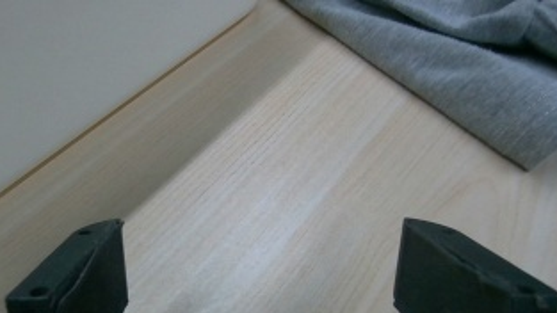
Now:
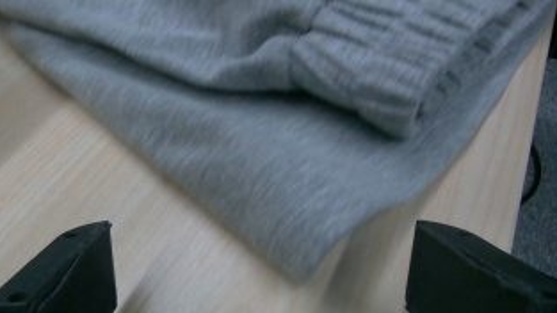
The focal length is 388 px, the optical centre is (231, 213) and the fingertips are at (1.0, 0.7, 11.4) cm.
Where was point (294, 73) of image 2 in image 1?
[532, 27]
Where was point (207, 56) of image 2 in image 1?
[450, 13]
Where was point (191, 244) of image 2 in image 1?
[439, 138]
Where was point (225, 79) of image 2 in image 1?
[470, 28]
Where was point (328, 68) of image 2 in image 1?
out of view
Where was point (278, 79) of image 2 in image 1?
[516, 31]
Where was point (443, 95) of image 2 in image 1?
out of view
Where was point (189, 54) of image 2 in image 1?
[437, 9]
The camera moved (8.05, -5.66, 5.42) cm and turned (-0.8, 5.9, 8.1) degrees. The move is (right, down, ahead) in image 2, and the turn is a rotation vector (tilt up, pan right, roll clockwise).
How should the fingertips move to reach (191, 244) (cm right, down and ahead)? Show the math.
In image 1: (439, 138)
Lens distortion: small
Corrected for the turn = (439, 138) rotated by (0.8, -5.9, -8.1) degrees = (379, 111)
Parallax in x = 379 - 191 = 188 px
Pixels from centre = 379 - 231 = 148 px
Depth = (focal length * move right - pixels from centre * move ahead) / parallax = (388 * 8.05 - 148 * 5.42) / 188 = (3123.4 - 802.16) / 188 = 2321.24 / 188 = 12.3 cm
Right of the camera = (x - centre x) * depth / focal length = (191 - 231) * 12.3 / 388 = -1.3 cm
Down from the camera = (y - centre y) * depth / focal length = (244 - 213) * 12.3 / 388 = 1.0 cm
Offset = (right, down, depth) - fingertips = (-1.3, 1.0, 12.3) - (1.0, 0.7, 11.4) = (-2.3, 0.3, 0.9) cm
Between the fingers? maybe
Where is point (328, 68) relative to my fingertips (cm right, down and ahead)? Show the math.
In image 1: out of view, so can't triangulate
Estimated depth ~ 13.6 cm
Right of the camera = (x - centre x) * depth / focal length = (328 - 231) * 13.6 / 388 = 3.4 cm
Down from the camera = (y - centre y) * depth / focal length = (68 - 213) * 13.6 / 388 = -5.1 cm
Offset = (right, down, depth) - fingertips = (3.4, -5.1, 13.6) - (1.0, 0.7, 11.4) = (2.4, -5.8, 2.2) cm
Between the fingers? no
